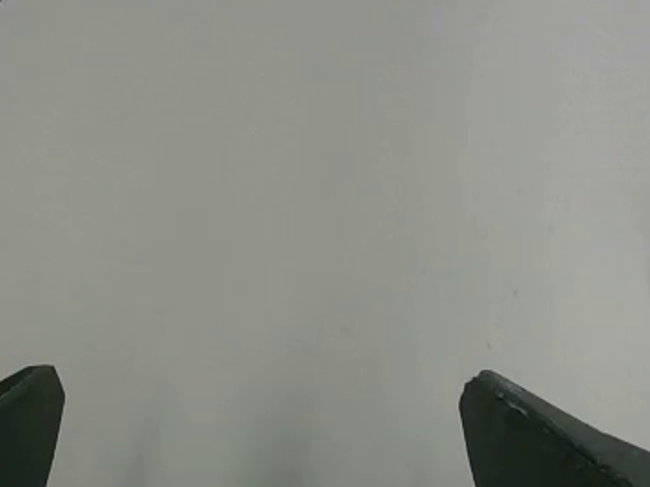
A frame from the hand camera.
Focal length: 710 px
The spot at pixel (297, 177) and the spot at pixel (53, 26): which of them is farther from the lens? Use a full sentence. In this photo, of the spot at pixel (297, 177) and the spot at pixel (53, 26), the more distant one is the spot at pixel (53, 26).
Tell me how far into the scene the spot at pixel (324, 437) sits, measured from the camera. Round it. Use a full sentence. Relative to the camera, the spot at pixel (324, 437) sits at a depth of 24 centimetres.
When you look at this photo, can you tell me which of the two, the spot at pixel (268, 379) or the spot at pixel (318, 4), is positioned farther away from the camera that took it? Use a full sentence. Of the pair the spot at pixel (268, 379) and the spot at pixel (318, 4), the one farther out is the spot at pixel (318, 4).
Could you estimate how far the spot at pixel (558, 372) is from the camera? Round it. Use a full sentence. The distance between the lens and the spot at pixel (558, 372) is 26 centimetres.
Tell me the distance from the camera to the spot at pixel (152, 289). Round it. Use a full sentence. The spot at pixel (152, 289) has a depth from the camera of 29 centimetres.
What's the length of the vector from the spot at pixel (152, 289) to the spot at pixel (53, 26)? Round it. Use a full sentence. Going straight from the spot at pixel (152, 289) to the spot at pixel (53, 26) covers 22 centimetres.
